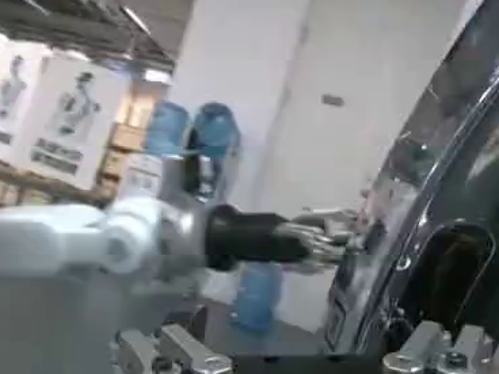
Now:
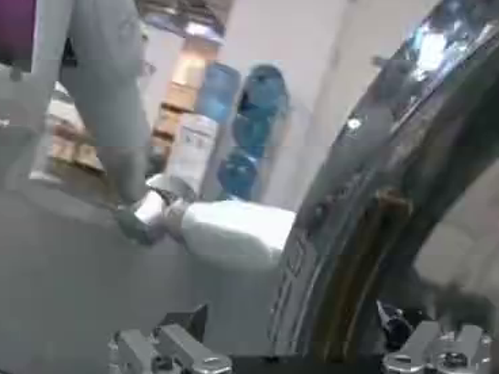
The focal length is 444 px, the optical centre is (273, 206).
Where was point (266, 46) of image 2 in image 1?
[216, 86]
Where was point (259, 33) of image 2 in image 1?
[209, 73]
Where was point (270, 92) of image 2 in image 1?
[220, 131]
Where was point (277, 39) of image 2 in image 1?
[227, 79]
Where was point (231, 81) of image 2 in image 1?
[179, 120]
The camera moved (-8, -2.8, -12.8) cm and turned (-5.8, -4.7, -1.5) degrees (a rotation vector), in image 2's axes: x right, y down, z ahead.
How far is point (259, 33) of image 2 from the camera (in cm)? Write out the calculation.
Same point in image 1: (209, 73)
Lens distortion: small
Corrected for the turn = (209, 73) rotated by (5.8, 4.7, 1.5) degrees = (248, 22)
Parallax in x = 248 − 259 = -11 px
Pixels from centre = 248 − 273 = -25 px
Depth = (focal length × move right − pixels from centre × move ahead) / parallax = (444 × (-8) − (-25) × (-12.8)) / (-11) = (-3552 − 320) / (-11) = -3872 / (-11) = 352.0 cm
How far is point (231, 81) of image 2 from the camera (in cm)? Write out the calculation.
Same point in image 1: (179, 120)
Lens distortion: small
Corrected for the turn = (179, 120) rotated by (5.8, 4.7, 1.5) degrees = (218, 72)
Parallax in x = 218 − 231 = -13 px
Pixels from centre = 218 − 273 = -55 px
Depth = (focal length × move right − pixels from centre × move ahead) / parallax = (444 × (-8) − (-55) × (-12.8)) / (-13) = (-3552 − 704) / (-13) = -4256 / (-13) = 327.4 cm
